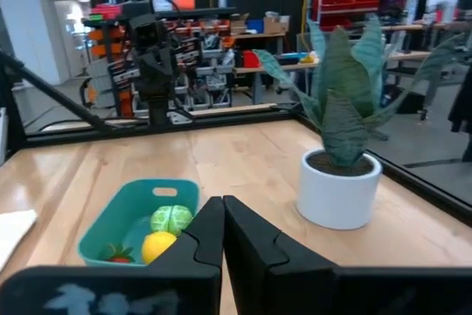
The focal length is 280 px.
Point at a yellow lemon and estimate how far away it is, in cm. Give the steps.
Location: (160, 240)
Edges: (142, 255), (167, 233)
Span in pixels = sqrt((167 - 142)**2 + (255 - 233)**2) = 33 px
Physical span ~ 3.3 cm
Depth = focal length * physical span / span in pixels = 280 * 3.3 / 33 = 28.0 cm
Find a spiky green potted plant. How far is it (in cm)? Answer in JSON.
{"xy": [341, 171], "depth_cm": 30.6}
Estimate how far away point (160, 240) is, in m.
0.293
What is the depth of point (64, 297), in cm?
3.5
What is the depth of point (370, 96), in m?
0.243
